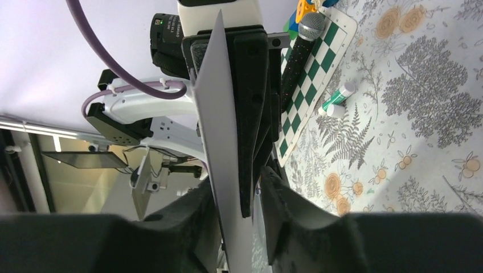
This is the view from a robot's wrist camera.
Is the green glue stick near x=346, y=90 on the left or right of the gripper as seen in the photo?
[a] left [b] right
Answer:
[b]
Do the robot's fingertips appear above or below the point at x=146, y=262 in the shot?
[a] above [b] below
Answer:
[a]
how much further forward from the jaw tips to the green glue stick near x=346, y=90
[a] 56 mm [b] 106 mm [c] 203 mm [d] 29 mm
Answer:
[c]
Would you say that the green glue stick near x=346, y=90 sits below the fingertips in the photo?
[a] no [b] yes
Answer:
[a]
